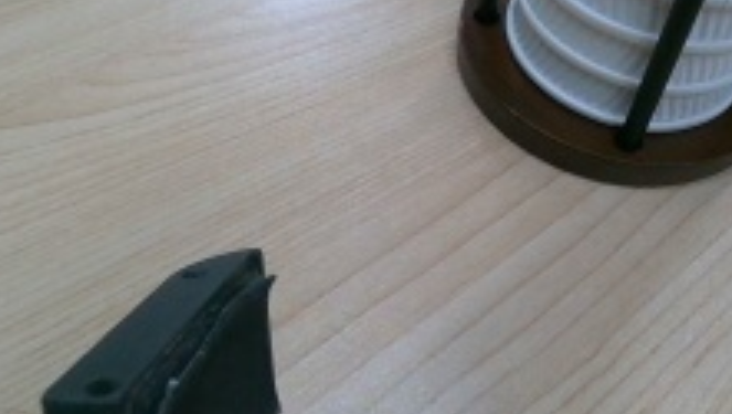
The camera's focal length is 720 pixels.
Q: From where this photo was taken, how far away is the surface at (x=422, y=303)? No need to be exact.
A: Roughly 18 centimeters.
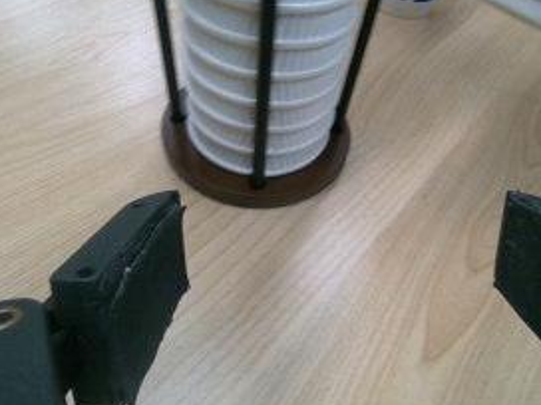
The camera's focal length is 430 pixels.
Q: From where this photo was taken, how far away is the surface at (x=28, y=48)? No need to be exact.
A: Roughly 29 centimeters.
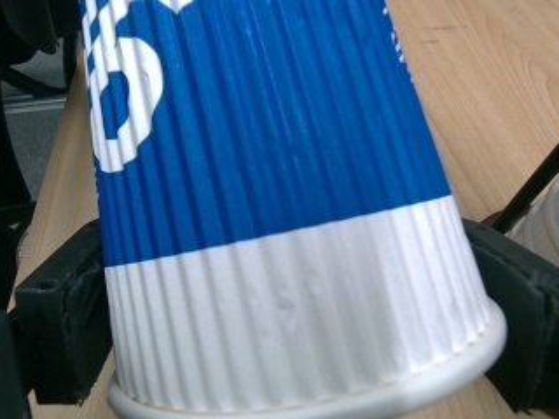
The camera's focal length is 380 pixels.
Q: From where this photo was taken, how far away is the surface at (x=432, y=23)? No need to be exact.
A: Roughly 35 centimeters.
